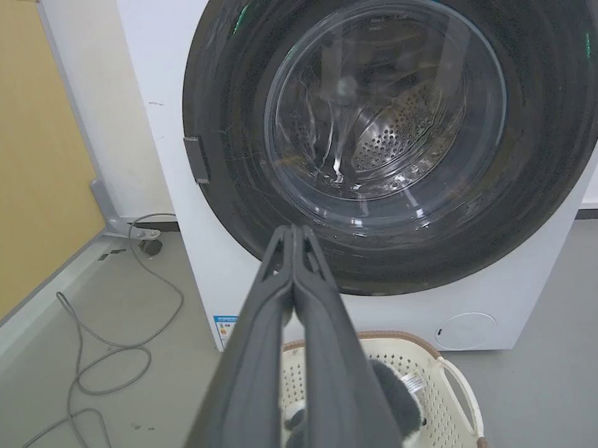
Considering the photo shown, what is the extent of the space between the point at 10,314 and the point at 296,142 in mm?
859

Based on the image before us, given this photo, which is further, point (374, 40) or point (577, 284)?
point (577, 284)

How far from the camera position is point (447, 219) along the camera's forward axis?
1.469ft

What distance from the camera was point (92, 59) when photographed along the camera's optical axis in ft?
2.780

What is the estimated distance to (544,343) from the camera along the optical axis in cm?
64.3

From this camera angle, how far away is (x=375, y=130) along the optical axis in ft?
1.427

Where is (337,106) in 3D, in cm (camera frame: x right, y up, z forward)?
(5.3, 16.4, 41.7)

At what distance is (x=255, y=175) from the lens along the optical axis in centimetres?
42.9

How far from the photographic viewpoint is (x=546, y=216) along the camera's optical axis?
396mm

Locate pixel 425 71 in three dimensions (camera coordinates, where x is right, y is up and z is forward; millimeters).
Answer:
(161, 195, 378)

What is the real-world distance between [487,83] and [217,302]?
1.789 ft

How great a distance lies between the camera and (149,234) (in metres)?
1.071

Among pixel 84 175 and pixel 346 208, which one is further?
pixel 84 175

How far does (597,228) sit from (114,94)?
5.237 feet

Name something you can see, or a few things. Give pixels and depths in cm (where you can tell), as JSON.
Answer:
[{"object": "washing machine", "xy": [203, 248], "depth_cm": 50.7}, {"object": "cream perforated basket", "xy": [453, 380]}]

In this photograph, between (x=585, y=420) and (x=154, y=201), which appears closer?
(x=585, y=420)

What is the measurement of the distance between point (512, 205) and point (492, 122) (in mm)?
114

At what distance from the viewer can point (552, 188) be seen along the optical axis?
376 millimetres
